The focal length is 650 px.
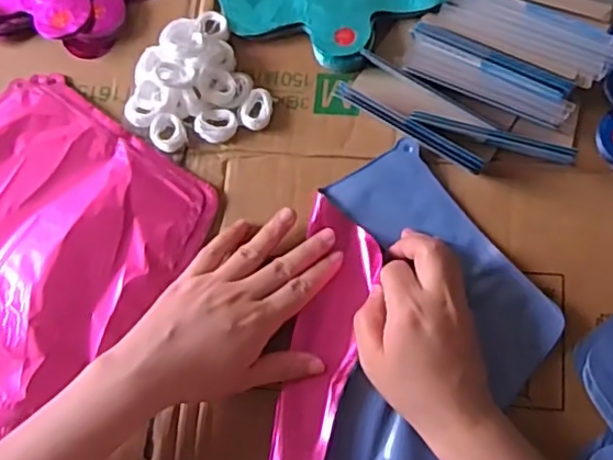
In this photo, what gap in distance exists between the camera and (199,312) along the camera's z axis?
1.314 feet

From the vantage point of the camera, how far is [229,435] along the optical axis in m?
0.426

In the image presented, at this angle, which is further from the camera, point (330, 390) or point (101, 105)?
point (101, 105)

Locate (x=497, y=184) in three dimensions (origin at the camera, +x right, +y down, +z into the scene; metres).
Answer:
(0.135, -0.031, 0.451)

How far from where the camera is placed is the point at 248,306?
40.7cm

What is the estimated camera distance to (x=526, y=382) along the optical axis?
414 millimetres

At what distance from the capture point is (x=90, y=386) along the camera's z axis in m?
0.375

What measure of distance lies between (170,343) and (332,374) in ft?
0.349

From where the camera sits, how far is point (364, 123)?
0.473 m

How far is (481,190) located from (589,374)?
0.143 metres

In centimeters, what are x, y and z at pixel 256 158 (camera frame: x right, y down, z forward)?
(-3.5, -5.1, 47.3)

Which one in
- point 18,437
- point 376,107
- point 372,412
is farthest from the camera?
point 376,107

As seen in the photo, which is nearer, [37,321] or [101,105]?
[37,321]

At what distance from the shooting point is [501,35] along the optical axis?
453mm

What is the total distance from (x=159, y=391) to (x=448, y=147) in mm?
245

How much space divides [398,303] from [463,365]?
54 millimetres

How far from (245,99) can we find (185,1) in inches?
4.28

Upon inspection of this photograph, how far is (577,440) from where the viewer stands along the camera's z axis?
1.317 feet

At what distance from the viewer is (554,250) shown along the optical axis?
0.436m

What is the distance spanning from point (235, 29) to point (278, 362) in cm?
25.2

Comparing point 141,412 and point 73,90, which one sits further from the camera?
point 73,90

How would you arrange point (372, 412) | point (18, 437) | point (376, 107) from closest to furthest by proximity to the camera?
1. point (18, 437)
2. point (372, 412)
3. point (376, 107)

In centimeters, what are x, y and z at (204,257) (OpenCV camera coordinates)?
(-6.7, 1.9, 43.6)
